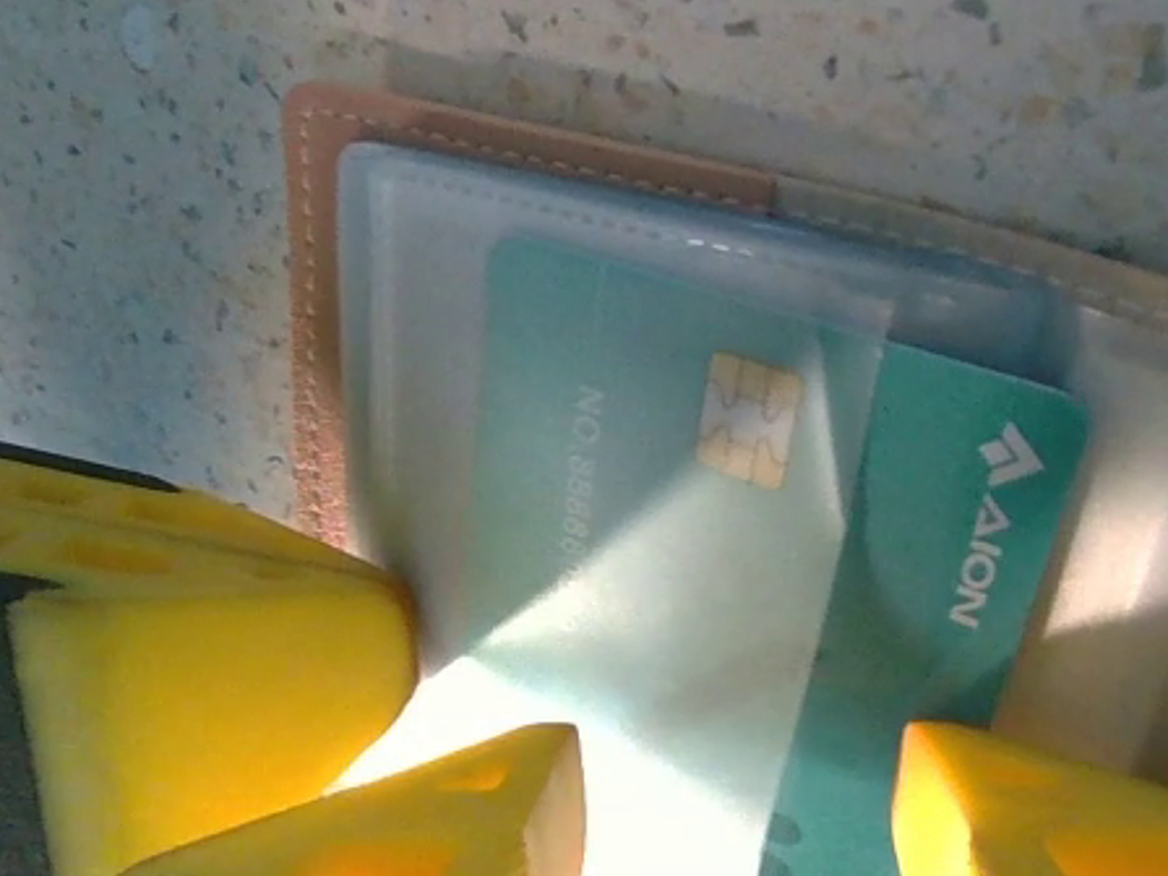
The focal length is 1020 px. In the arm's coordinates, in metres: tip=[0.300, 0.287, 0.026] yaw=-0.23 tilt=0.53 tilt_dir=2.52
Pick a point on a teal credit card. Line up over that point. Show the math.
Teal credit card: pixel (971, 457)
Going straight down, the gripper lands at: (766, 749)
Error right in the image ≈ 0.018 m
Error up in the image ≈ 0.032 m
Image right, in the arm's axes = (cos(yaw), sin(yaw)) = (cos(-0.23), sin(-0.23)) = (0.974, -0.228)
Image up, in the arm's axes = (-sin(yaw), cos(yaw)) = (0.228, 0.974)
Move = error right × image right + error up × image up = 0.018 × (0.974, -0.228) + 0.032 × (0.228, 0.974) = (0.025, 0.027) m
Target = tip + move = (0.300, 0.287) + (0.025, 0.027) = (0.325, 0.314) m
Distance to move = √(0.025² + 0.027²) = 0.037 m
Already lined up (within 0.02 m)? 0.037 ≥ 0.02, so no
